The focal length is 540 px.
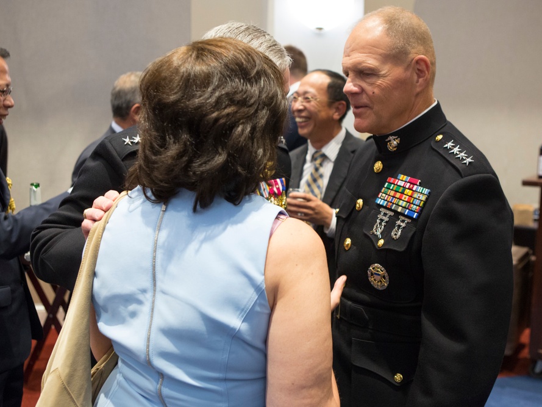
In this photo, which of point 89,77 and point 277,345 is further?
point 89,77

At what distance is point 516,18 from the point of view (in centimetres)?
454

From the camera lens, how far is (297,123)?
10.6ft

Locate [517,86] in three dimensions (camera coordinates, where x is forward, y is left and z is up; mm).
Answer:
(4615, -2120, 1002)

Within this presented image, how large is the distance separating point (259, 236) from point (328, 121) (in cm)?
235

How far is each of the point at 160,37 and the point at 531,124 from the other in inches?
126

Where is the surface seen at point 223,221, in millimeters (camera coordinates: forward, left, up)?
(924, 81, -30)

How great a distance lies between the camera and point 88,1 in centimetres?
422

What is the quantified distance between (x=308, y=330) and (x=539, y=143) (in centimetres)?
439

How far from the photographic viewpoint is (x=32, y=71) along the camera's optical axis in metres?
4.19

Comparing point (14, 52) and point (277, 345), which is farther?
point (14, 52)

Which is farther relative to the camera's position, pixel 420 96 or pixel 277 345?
pixel 420 96

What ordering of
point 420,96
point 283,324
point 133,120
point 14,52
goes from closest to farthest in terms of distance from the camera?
point 283,324, point 420,96, point 133,120, point 14,52

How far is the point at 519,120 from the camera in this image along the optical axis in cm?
464

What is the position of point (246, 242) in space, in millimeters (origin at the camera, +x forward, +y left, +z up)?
(894, 41, -65)

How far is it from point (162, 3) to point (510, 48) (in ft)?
9.64

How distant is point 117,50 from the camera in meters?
4.25

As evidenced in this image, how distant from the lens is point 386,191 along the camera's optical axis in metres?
1.58

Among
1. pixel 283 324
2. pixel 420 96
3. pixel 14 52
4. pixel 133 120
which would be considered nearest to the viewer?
pixel 283 324

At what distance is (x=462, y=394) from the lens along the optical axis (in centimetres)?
133

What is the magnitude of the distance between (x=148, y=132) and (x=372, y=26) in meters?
0.89

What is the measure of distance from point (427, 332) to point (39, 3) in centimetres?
399

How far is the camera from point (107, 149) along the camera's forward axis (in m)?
1.30
